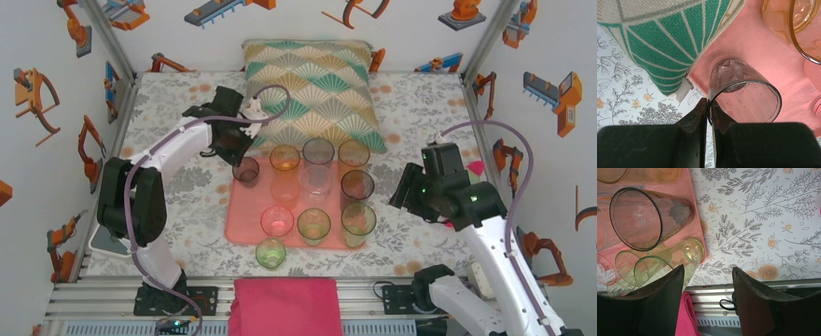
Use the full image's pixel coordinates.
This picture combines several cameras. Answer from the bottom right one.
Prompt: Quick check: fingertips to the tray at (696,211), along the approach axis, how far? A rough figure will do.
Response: roughly 7 in

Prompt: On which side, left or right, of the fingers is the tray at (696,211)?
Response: left

